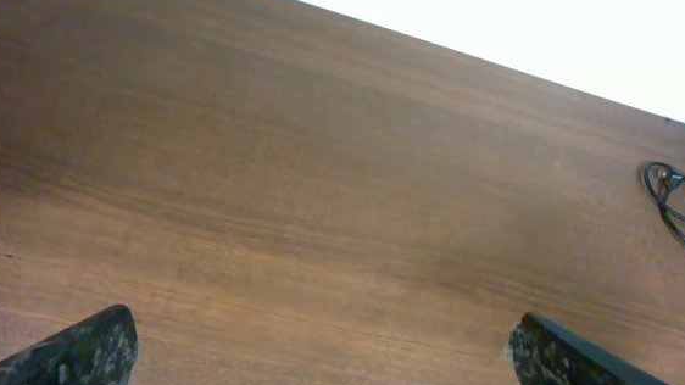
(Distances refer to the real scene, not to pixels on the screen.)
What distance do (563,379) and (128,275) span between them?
351mm

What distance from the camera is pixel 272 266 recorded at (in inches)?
15.02

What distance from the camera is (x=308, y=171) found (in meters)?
0.45

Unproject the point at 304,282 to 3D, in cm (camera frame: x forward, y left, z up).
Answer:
(38.2, 3.7, -8.6)

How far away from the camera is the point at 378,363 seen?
1.186 ft

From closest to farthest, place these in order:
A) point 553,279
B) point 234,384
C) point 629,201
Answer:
point 234,384, point 553,279, point 629,201

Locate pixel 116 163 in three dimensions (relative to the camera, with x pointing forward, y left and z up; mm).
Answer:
(392, 228, 29)

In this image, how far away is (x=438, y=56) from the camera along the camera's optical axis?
25.18 inches

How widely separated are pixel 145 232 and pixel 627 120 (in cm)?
77.1

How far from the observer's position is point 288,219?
41.2 centimetres

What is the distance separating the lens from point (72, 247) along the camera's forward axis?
0.34 m

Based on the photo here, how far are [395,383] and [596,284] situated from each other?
293 mm

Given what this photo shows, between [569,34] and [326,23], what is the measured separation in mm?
382

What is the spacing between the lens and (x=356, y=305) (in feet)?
1.26

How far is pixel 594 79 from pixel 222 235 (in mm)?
669

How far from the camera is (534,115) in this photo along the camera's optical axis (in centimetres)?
62.7

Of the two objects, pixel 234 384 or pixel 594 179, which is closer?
pixel 234 384

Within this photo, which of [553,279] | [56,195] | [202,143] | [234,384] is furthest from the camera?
[553,279]

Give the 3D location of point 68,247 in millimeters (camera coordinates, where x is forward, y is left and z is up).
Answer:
(339, 240, -49)

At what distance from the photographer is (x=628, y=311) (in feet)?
1.55

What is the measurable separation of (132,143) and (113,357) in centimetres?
37.8

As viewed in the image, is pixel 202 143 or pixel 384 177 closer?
pixel 202 143

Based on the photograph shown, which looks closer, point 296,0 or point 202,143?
point 202,143
